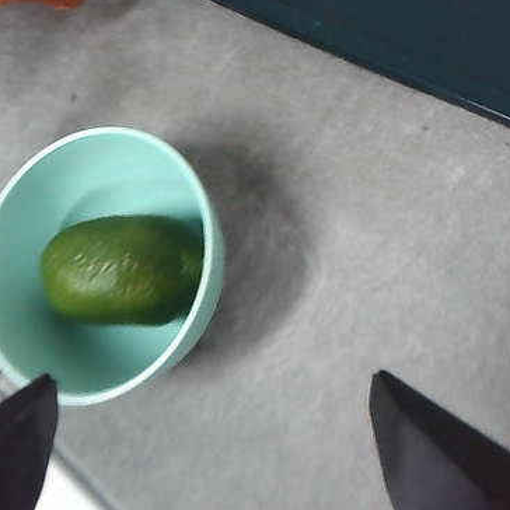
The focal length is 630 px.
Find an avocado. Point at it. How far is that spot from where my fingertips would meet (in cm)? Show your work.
Where the fingertips would meet: at (216, 393), depth ≈ 12.3 cm
Avocado: at (122, 269), depth ≈ 26.4 cm
Ahead = object depth - fingertip depth = 26.4 - 12.3 = 14.1 cm
Right of the fingertips ≈ -3.8 cm
Down from the fingertips ≈ -1.8 cm
Total distance = √(ahead² + right² + down²) = √(14.1² + (-3.8)² + (-1.8)²) = 14.7 cm
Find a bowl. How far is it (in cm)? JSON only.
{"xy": [17, 308], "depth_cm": 29.3}
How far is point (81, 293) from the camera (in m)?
0.27
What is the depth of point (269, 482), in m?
0.28
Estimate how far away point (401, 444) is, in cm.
10.4
